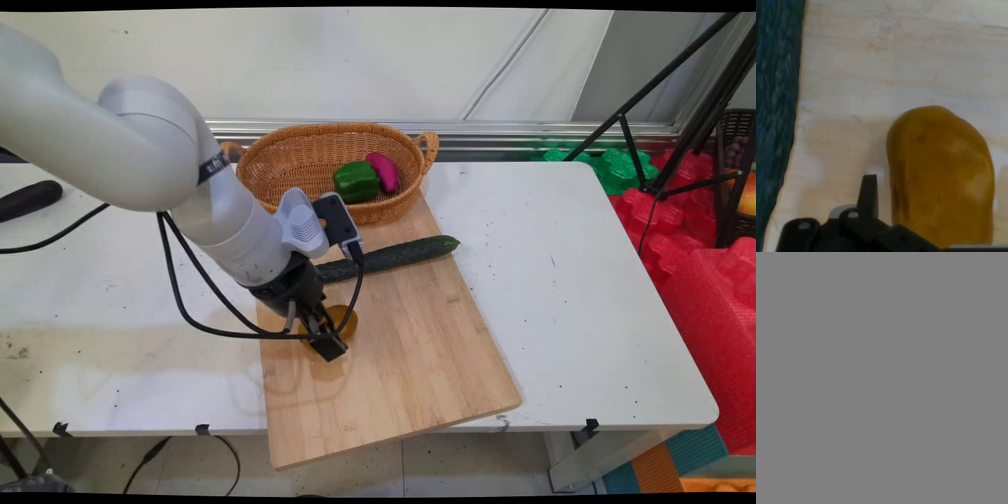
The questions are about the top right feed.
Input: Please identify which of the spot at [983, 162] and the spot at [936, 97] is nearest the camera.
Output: The spot at [983, 162].
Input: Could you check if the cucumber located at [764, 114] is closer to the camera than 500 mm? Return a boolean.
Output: True
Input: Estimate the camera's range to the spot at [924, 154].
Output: 203 mm.
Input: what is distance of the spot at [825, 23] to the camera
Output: 251 mm.
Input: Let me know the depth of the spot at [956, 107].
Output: 247 mm.
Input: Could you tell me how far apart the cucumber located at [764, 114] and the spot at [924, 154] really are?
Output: 95 mm.
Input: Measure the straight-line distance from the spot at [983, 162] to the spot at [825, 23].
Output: 136 mm.
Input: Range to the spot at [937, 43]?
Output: 248 mm.
